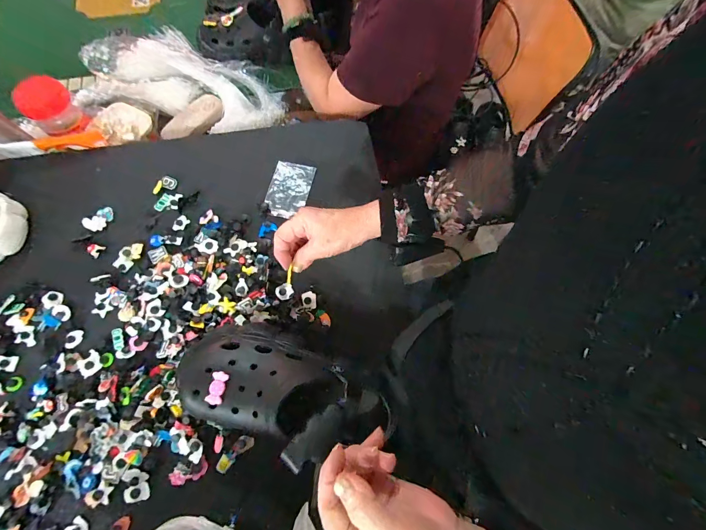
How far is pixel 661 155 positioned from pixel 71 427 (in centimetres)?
72.2

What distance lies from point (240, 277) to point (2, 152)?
50.3 centimetres

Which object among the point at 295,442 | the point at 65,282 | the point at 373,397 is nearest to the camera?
the point at 295,442

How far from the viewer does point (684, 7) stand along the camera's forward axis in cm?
16.9

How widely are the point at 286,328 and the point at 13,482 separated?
38.8cm

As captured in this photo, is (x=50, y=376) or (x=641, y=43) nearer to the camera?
(x=641, y=43)

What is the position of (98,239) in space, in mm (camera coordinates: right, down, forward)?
(-419, -43, 539)

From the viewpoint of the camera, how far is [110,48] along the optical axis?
836 millimetres

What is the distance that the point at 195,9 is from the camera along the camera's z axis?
95.1 centimetres

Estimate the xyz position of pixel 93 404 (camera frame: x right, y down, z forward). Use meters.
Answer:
(-0.356, 0.190, 0.449)

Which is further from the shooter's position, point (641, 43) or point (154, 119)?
point (154, 119)

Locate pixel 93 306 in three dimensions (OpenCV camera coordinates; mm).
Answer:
(-396, 63, 500)

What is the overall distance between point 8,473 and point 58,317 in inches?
7.98

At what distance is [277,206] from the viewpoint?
0.571m

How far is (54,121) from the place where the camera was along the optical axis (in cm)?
65.2

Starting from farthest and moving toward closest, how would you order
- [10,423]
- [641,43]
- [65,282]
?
[65,282] > [10,423] > [641,43]

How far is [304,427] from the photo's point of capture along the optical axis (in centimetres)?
36.5

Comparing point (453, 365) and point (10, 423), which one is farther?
point (10, 423)

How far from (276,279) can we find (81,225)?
343mm

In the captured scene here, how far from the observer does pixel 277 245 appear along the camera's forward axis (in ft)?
1.325

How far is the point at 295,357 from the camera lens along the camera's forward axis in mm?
411

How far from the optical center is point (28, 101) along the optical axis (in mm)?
624

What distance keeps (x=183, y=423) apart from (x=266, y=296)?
198mm
